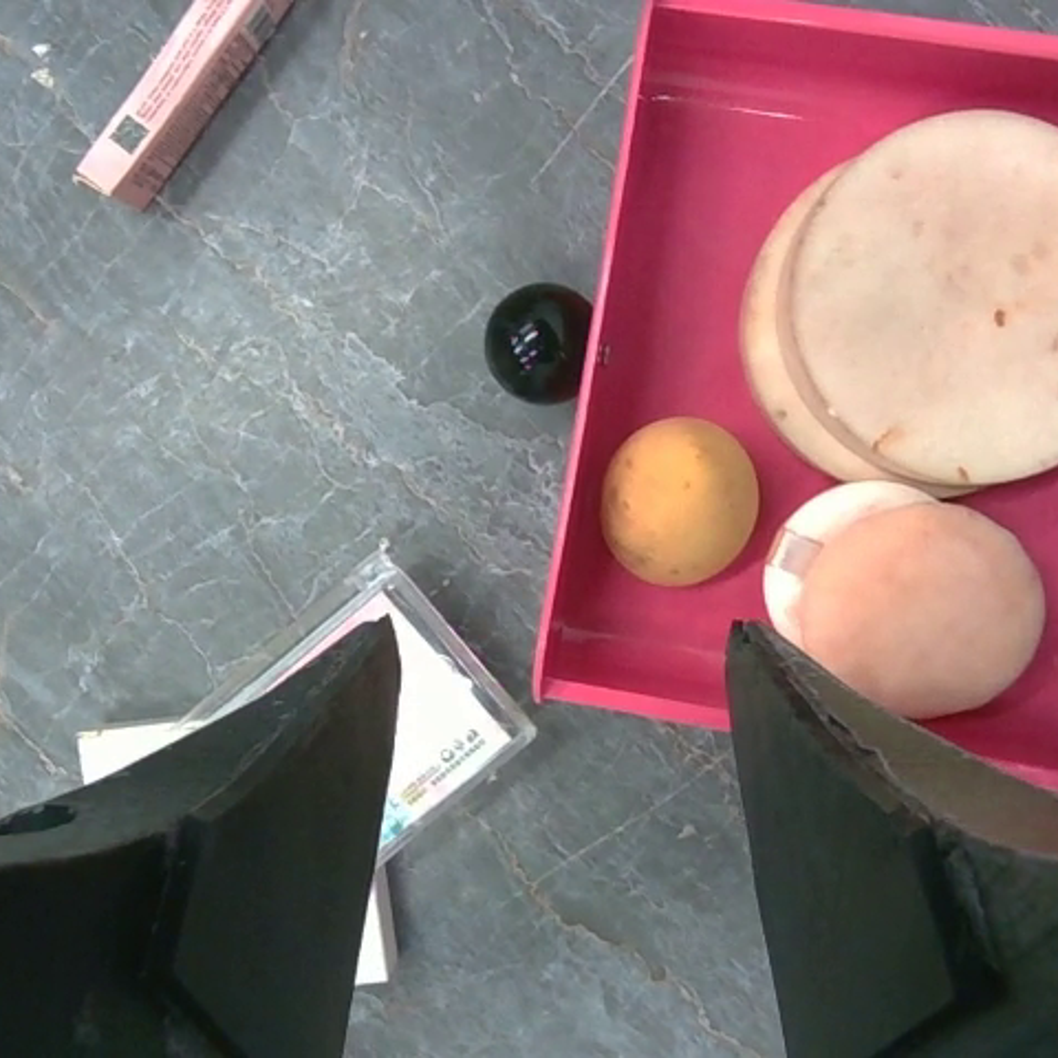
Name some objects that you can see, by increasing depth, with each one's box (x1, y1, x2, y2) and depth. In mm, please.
beige round disc: [798, 503, 1045, 719]; 229 mm
black ball: [485, 282, 593, 403]; 231 mm
beige round disc: [763, 481, 937, 646]; 240 mm
beige round disc: [741, 165, 972, 498]; 242 mm
clear plastic case: [176, 542, 536, 862]; 243 mm
pink box: [75, 0, 293, 209]; 243 mm

